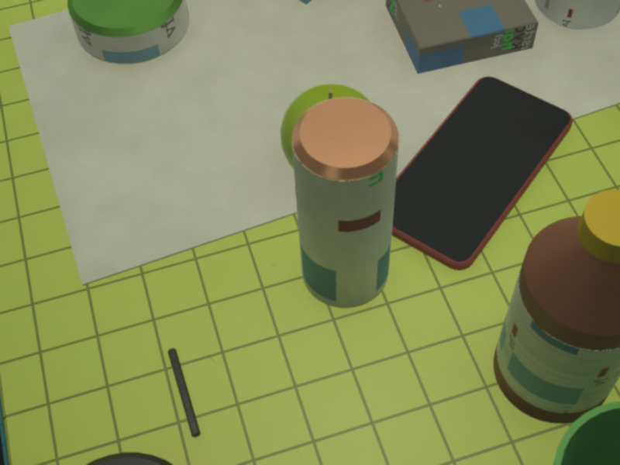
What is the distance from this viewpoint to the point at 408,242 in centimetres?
55.0

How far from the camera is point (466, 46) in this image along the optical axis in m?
0.62

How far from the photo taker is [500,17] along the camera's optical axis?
628 mm

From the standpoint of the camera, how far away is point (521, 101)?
0.61 metres

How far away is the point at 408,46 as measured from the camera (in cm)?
63.9

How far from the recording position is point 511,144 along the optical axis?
586 mm

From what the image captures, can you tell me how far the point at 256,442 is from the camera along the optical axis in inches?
19.17

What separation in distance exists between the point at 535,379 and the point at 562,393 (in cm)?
1.5

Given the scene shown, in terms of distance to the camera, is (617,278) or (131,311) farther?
(131,311)

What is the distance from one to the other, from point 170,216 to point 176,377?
0.12 metres

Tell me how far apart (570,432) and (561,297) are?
60mm

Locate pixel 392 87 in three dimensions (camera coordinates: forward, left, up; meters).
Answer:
(0.629, -0.059, 0.103)

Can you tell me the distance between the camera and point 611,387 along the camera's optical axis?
0.47 meters

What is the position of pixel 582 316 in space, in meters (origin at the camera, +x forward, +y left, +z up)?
(0.399, -0.123, -0.038)

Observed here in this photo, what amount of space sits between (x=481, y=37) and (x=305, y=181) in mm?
246

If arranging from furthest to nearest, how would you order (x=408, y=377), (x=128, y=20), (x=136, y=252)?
(x=128, y=20), (x=136, y=252), (x=408, y=377)

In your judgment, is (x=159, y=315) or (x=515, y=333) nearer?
(x=515, y=333)

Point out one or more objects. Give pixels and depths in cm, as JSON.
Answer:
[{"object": "can", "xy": [345, 198], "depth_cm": 43.6}, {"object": "phone", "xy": [475, 170], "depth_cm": 57.4}]
